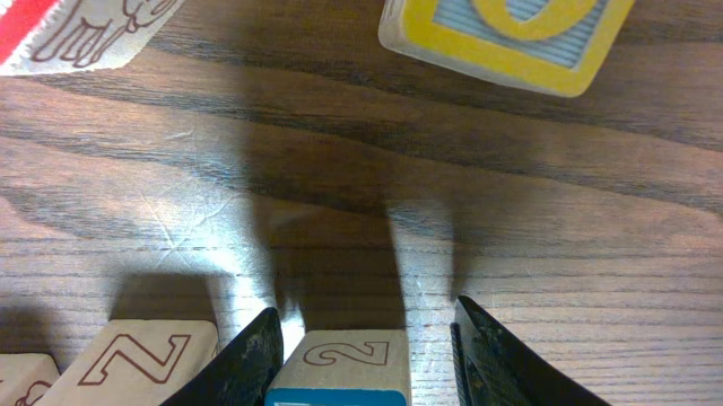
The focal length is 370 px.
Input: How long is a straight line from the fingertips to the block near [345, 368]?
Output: The block near [345, 368] is 0.6 inches away.
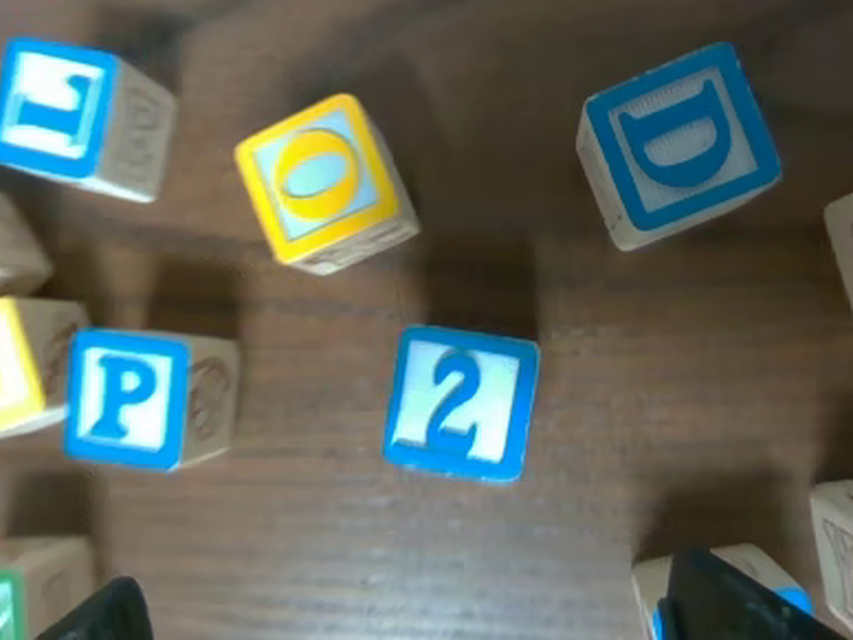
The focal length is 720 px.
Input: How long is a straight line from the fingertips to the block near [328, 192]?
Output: The block near [328, 192] is 3.8 inches away.
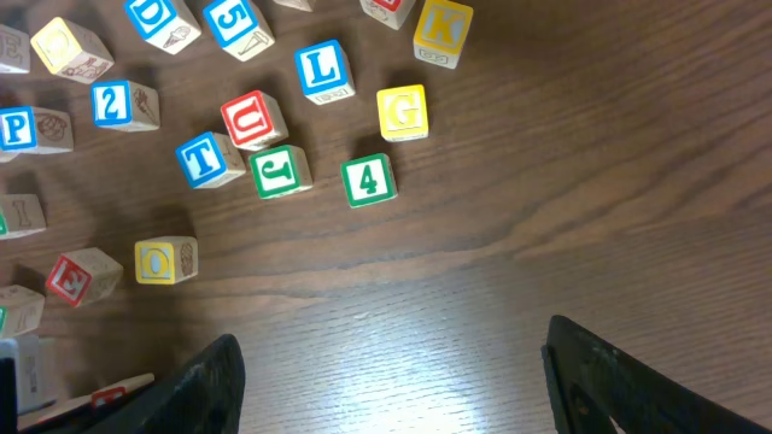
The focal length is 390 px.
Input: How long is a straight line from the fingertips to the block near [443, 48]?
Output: The block near [443, 48] is 8.1 inches away.
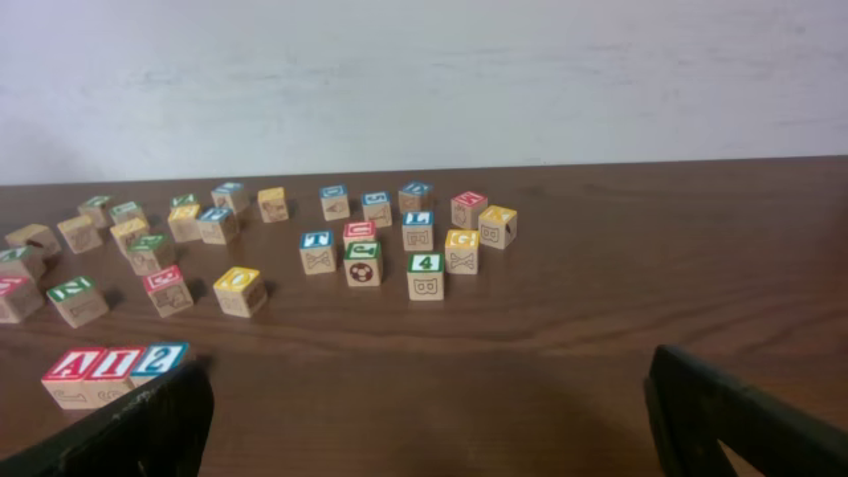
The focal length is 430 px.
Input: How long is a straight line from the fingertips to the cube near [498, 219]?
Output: The cube near [498, 219] is 13.6 inches away.
